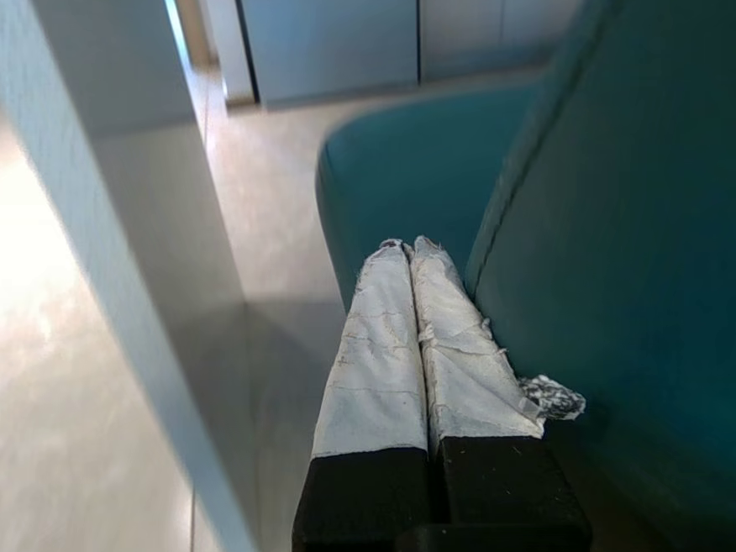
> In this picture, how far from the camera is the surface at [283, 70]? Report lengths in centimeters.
207.8 cm
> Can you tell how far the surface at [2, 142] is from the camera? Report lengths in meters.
2.066 m
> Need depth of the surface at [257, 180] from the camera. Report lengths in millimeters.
1679 mm
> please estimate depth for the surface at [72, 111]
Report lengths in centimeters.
35.0 cm
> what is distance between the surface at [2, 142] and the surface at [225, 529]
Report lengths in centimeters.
202.6 cm
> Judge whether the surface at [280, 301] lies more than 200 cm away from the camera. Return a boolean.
False
